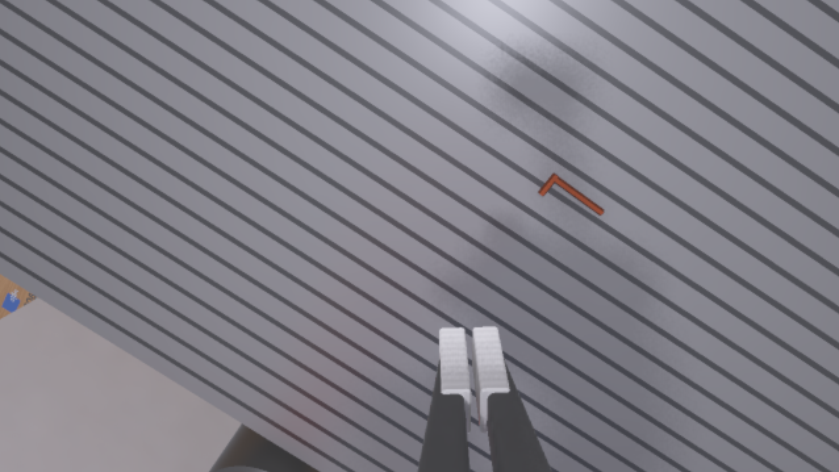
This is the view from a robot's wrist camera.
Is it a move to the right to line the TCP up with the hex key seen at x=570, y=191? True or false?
true
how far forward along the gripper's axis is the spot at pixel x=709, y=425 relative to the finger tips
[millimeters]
154 millimeters forward.
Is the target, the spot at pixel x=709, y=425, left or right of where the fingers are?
Easy: right.
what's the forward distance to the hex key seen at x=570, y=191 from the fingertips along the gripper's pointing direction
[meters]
The hex key seen at x=570, y=191 is 0.182 meters ahead.
